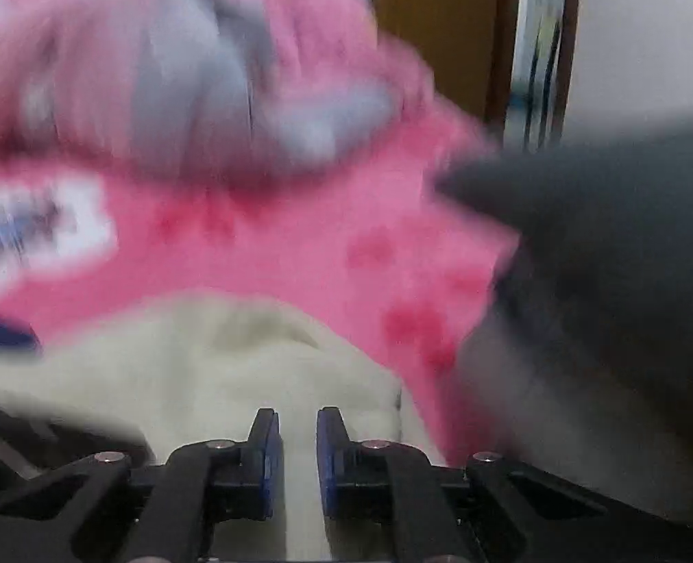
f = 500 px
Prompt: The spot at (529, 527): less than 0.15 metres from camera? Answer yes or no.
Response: yes

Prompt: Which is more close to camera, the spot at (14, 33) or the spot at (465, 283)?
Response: spot at (465, 283)

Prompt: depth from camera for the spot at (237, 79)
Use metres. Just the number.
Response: 0.444

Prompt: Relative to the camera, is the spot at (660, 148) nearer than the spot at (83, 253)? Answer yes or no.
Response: yes

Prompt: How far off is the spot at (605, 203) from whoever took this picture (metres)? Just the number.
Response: 0.094

